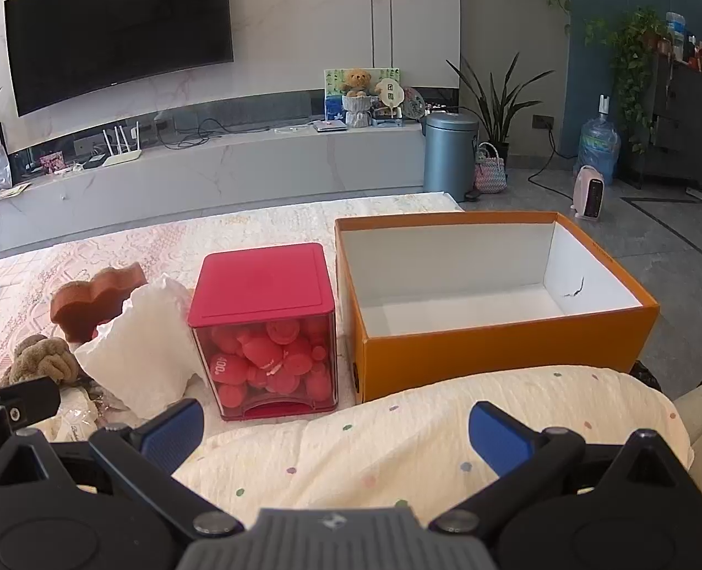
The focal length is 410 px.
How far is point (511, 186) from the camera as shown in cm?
208.1

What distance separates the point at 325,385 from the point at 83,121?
6.985ft

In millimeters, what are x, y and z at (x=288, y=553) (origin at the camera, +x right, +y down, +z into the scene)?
(-8, 36, 46)

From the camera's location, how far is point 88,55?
4.775 ft

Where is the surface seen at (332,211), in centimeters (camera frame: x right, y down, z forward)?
(-3.5, -13.9, 77.3)

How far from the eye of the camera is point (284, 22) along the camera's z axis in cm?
169.0

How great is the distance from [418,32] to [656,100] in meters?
1.56

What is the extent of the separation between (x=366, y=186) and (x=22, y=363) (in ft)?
5.96

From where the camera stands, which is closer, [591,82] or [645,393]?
[645,393]

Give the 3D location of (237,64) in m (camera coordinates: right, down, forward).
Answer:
(-0.545, -1.086, 1.757)

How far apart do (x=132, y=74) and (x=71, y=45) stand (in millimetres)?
388

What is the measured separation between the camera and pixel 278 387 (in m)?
0.35

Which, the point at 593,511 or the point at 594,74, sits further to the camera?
the point at 594,74

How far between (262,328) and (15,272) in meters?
0.68

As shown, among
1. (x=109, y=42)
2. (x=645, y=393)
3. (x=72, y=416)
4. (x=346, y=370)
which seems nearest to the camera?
(x=645, y=393)

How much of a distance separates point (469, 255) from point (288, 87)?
1.74m

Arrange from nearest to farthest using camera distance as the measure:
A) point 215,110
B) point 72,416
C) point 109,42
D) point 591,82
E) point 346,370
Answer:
1. point 72,416
2. point 346,370
3. point 109,42
4. point 215,110
5. point 591,82

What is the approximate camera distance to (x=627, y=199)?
79.80 inches

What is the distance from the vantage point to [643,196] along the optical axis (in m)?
2.11

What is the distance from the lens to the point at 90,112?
1.68 meters

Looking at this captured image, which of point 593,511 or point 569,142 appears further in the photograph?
point 569,142

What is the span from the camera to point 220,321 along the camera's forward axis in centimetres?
30.6

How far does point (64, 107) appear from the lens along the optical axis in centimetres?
161.6
